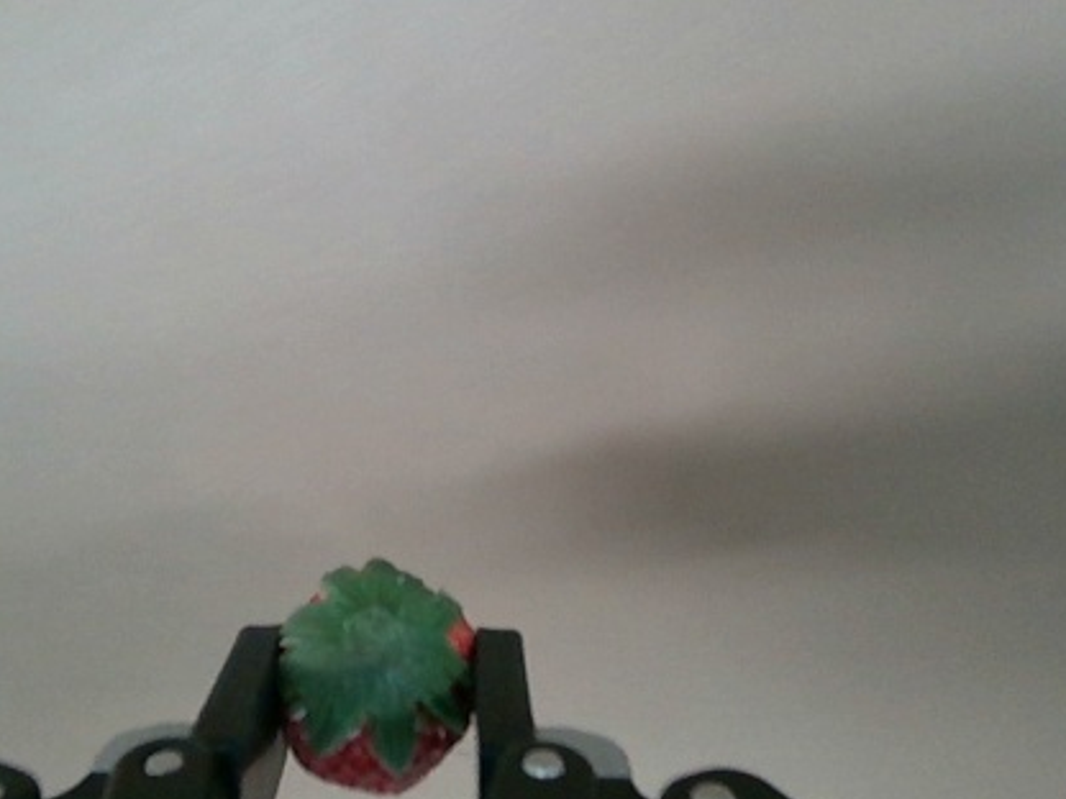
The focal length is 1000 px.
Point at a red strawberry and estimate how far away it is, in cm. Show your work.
Position in the image: (377, 651)
Edges: (376, 559), (376, 792)
Size in the image = 792 - 559 = 233 px
Physical size ≈ 3.5 cm
Distance from the camera = focal length × physical size / size in the image = 1000 × 3.5 / 233 = 15.0 cm
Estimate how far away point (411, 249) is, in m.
0.251
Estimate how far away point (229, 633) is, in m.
0.290
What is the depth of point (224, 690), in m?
0.138
